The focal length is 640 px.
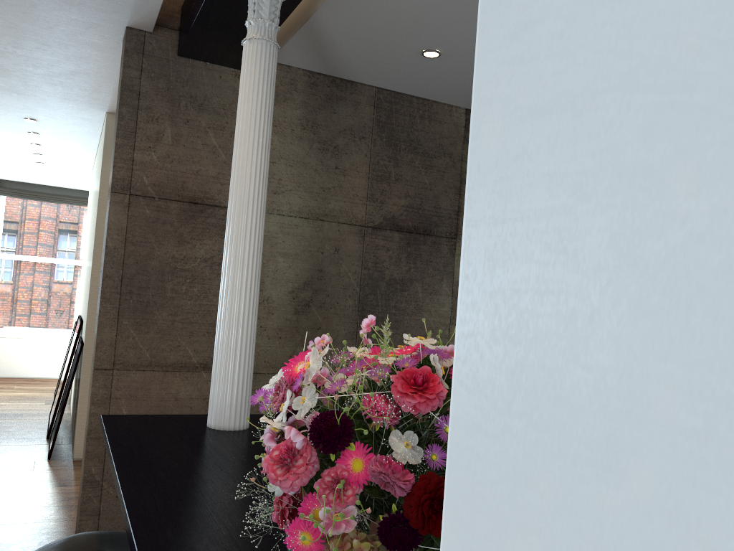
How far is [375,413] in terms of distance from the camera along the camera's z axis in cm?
108

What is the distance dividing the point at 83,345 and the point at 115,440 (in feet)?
11.4

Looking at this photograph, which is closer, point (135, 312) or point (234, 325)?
point (234, 325)

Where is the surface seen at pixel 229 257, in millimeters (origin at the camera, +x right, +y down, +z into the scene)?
(-585, -74, 2694)

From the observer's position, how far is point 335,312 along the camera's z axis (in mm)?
4215

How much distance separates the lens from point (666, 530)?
221 mm

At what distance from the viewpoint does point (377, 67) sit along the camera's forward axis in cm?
401

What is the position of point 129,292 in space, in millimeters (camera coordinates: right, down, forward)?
(-1369, 97, 3663)

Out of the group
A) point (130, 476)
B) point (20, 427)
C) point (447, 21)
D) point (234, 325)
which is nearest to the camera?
point (130, 476)

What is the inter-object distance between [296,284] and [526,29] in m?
3.82

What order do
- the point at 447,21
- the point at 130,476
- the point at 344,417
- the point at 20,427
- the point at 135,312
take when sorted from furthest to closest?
the point at 20,427 > the point at 135,312 > the point at 447,21 > the point at 130,476 > the point at 344,417

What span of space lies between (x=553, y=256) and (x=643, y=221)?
49 mm

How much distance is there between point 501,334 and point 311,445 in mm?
879

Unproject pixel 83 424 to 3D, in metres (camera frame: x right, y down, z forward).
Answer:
(-2.42, 1.27, 5.42)

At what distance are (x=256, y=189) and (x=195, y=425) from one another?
1.03m

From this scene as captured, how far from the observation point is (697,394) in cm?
22

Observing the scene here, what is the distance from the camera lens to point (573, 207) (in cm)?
28

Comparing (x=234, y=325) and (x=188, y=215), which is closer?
(x=234, y=325)

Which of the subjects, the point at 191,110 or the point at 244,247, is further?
the point at 191,110

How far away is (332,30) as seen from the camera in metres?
3.51

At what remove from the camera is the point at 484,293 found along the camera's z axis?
0.33 meters

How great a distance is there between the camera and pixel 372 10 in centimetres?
324

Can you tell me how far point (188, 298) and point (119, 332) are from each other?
43cm
